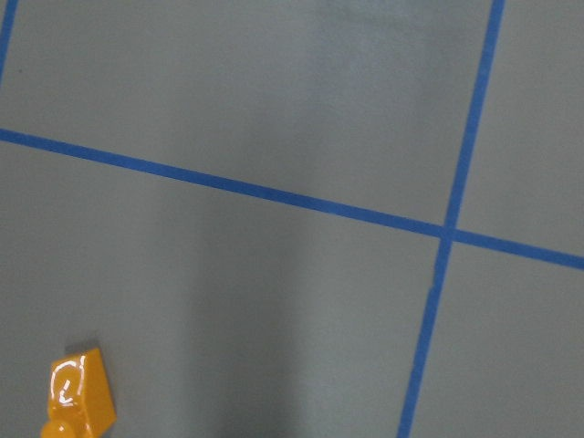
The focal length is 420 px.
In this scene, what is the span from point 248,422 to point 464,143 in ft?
0.948

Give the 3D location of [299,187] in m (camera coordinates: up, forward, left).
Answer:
(0.025, 0.347, -0.005)

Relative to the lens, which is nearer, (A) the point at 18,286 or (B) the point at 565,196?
(B) the point at 565,196

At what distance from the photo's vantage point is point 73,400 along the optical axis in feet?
1.094

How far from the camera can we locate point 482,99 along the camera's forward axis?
33.8 cm

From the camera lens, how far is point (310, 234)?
347mm

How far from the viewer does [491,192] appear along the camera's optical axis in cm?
33.8

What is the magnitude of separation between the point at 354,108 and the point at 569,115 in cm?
17.0

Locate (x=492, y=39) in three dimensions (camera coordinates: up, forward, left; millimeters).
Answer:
(142, 337, -159)

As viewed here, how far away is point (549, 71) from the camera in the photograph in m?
0.335

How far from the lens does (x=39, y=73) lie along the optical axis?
1.181 feet

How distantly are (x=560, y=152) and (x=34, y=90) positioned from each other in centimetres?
43.9

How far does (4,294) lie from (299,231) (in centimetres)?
26.2

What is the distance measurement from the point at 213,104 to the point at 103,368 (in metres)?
0.242

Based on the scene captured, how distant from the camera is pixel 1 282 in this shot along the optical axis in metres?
0.364

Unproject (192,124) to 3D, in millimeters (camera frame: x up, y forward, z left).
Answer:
(78, 352, 84)

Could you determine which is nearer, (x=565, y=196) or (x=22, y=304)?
(x=565, y=196)

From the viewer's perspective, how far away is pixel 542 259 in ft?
1.102

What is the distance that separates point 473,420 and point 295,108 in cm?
29.2

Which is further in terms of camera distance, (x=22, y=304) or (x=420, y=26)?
(x=22, y=304)

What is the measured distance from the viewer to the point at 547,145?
335mm
